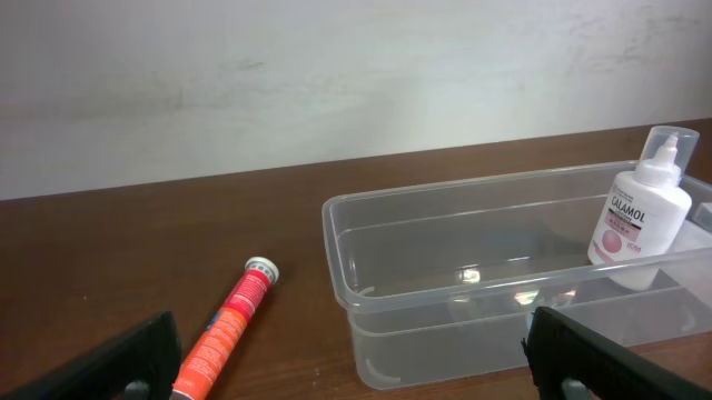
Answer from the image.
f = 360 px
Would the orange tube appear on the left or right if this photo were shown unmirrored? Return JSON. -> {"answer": "left"}
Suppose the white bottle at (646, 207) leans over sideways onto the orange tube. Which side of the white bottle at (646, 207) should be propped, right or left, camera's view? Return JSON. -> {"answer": "left"}
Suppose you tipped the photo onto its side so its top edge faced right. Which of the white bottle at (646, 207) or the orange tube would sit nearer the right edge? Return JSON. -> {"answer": "the white bottle"}
